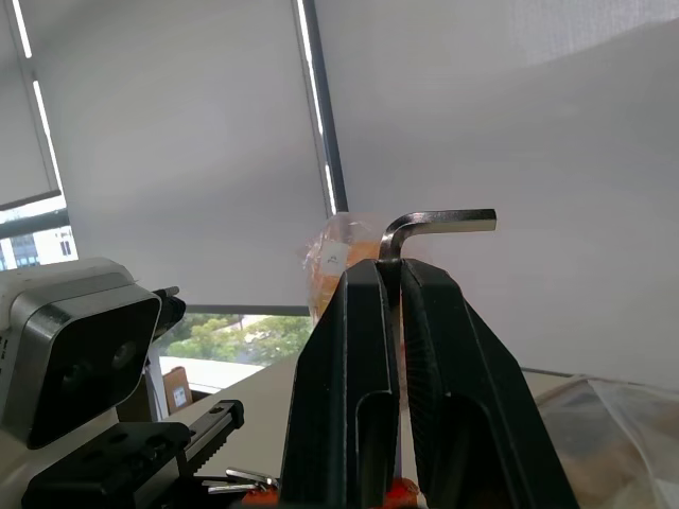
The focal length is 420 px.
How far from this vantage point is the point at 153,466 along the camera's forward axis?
5.39 inches

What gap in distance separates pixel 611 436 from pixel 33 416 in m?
0.419

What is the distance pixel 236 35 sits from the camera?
33.25 inches

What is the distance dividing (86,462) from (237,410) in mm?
74

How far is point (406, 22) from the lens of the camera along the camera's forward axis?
662 millimetres

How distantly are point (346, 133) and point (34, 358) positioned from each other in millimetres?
731

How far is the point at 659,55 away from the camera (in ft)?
1.593

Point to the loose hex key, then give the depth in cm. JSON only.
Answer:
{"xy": [441, 224], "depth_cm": 10.0}

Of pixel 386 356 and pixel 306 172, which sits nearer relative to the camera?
pixel 386 356

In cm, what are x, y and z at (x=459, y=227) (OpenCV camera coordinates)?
(3.0, -0.7, 10.2)

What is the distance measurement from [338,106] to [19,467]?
2.459 ft

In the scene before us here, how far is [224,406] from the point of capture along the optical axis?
196 mm

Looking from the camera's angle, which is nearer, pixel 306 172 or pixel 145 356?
pixel 145 356

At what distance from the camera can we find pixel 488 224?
102mm

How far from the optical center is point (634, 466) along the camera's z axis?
1.086 feet

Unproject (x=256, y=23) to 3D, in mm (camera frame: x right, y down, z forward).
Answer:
(-155, -456, 823)

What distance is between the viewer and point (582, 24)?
20.53 inches

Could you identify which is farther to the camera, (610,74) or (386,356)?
(610,74)
